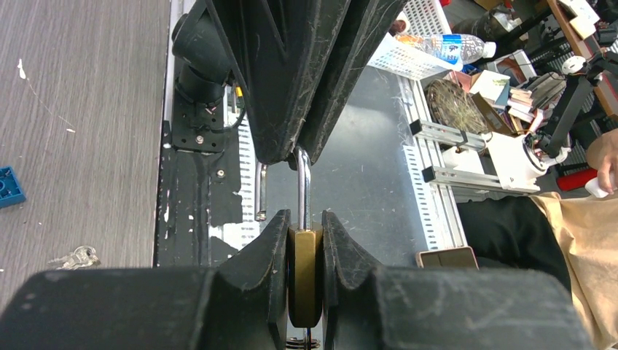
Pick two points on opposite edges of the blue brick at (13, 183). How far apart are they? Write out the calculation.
Physical size: about 3.3 cm
Edge pixels: (13, 170), (13, 204)
Size in the image = 204 - 170 = 34 px
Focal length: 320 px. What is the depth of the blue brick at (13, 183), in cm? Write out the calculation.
Depth = focal length * physical size / size in the image = 320 * 3.3 / 34 = 31.1 cm
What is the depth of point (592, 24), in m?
2.057
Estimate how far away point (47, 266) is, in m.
0.309
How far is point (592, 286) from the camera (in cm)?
76.5
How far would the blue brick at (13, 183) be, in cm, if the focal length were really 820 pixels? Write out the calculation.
Depth = focal length * physical size / size in the image = 820 * 3.3 / 34 = 79.6 cm
